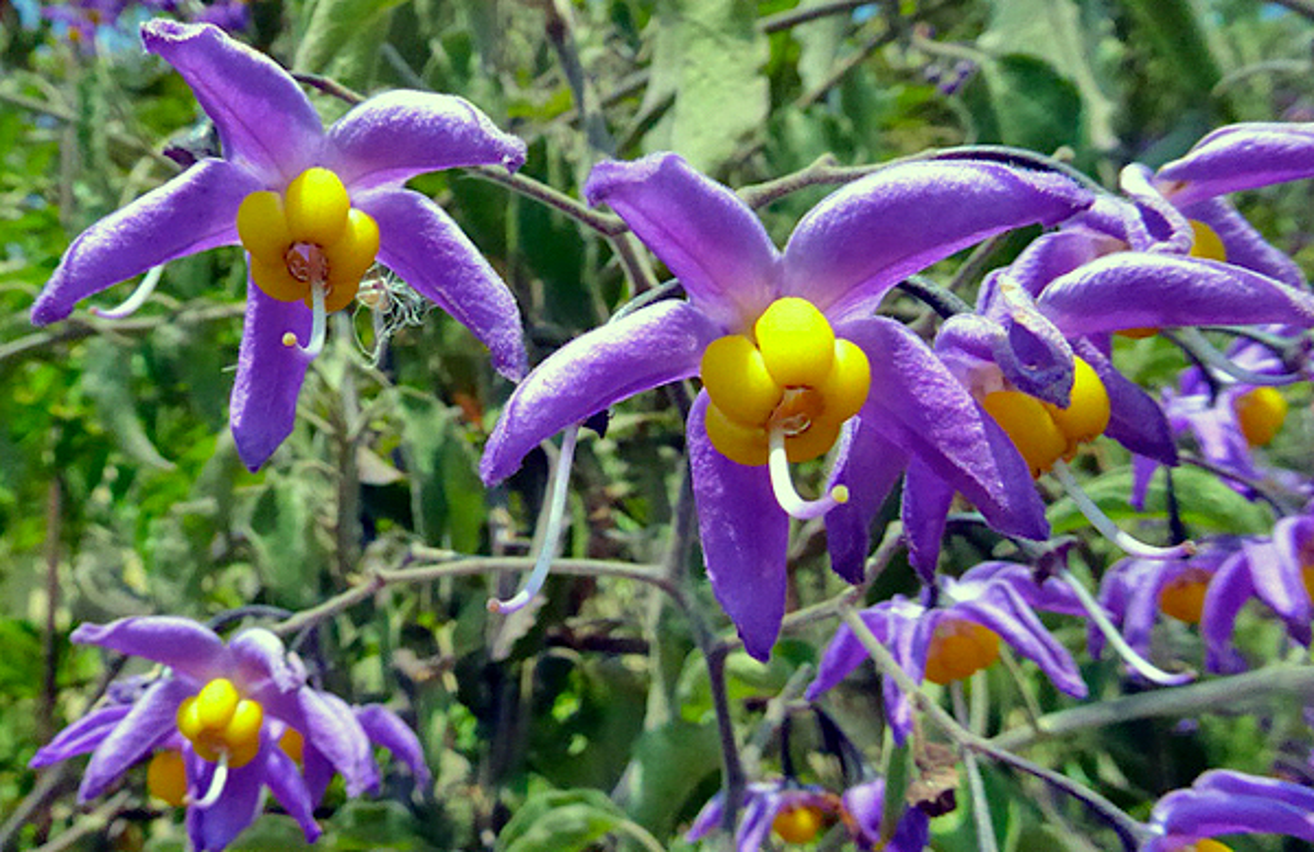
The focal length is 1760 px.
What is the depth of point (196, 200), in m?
0.117
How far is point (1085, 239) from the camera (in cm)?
11.1
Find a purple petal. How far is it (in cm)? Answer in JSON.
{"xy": [912, 226], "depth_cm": 10.2}
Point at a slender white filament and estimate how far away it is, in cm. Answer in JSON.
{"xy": [548, 533], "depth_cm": 10.0}
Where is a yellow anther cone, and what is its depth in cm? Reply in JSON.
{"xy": [1082, 408], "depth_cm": 10.6}
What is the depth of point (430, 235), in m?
0.119
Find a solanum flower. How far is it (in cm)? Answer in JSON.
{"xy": [793, 360], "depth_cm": 10.1}
